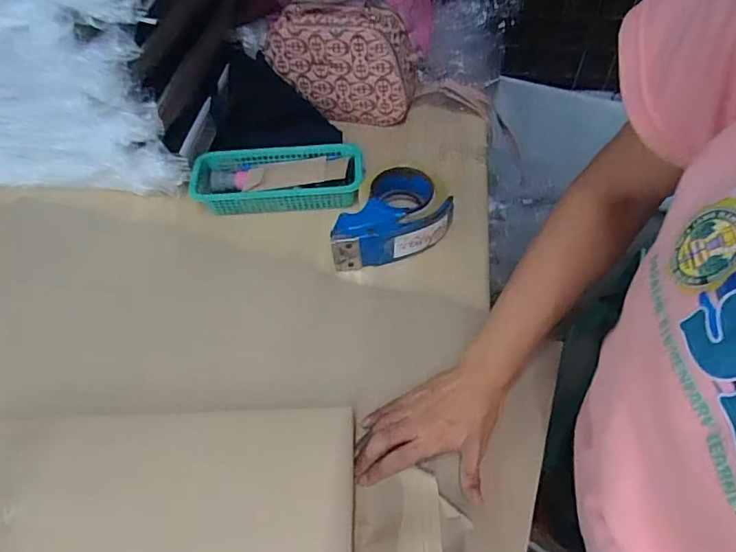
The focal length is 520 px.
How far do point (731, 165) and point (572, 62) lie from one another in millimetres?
905

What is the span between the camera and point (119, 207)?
74.3 cm

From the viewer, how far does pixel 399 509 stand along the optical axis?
472 mm

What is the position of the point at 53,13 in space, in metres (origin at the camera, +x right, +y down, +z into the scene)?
(-0.323, -0.270, 0.534)

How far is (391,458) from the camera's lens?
0.491 meters

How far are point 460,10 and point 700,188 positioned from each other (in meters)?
0.805

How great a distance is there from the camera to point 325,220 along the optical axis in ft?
2.383

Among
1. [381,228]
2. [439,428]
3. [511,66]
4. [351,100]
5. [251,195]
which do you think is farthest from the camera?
[511,66]

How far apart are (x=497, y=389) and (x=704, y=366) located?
0.289 metres

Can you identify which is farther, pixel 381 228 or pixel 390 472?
pixel 381 228

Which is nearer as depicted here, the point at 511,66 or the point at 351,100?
the point at 351,100

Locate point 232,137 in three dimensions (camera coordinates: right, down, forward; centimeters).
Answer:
(-21.8, -22.3, 83.5)

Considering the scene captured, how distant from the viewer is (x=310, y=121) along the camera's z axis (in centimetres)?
81.1

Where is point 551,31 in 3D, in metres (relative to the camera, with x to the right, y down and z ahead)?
(0.339, -0.450, 0.957)

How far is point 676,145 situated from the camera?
29.8 cm

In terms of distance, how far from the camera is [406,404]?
520 millimetres

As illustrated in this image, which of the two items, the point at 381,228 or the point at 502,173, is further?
the point at 502,173

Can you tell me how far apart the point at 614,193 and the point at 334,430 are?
0.326 meters

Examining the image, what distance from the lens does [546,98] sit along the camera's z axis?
3.384 ft

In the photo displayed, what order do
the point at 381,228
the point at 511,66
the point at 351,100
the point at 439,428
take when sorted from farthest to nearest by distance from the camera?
the point at 511,66 → the point at 351,100 → the point at 381,228 → the point at 439,428

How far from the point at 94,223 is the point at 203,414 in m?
0.351

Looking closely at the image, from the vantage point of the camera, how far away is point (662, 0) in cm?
29.7

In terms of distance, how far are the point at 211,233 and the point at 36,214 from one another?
0.249m
